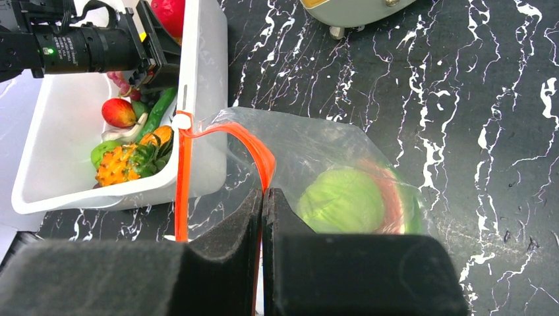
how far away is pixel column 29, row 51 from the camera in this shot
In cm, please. About 30.1 centimeters from the camera.
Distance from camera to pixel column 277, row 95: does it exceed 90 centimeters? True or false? False
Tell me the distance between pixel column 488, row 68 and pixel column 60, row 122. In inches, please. Roughly 25.9 inches in a straight line.
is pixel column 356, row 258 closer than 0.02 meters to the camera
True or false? False
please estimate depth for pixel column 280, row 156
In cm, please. Its depth is about 42.9 centimeters.
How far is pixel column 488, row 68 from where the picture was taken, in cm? 36.3 centimeters, roughly.
